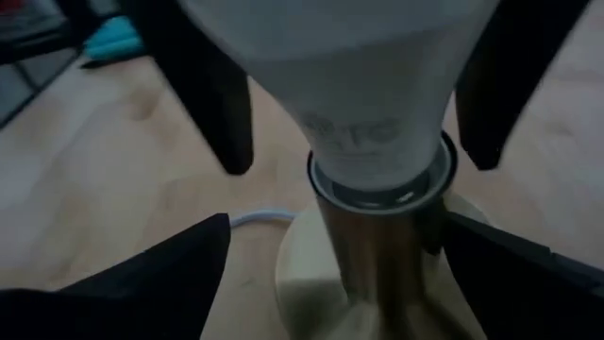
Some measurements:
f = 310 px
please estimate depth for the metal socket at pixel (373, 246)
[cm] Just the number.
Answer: 8.9
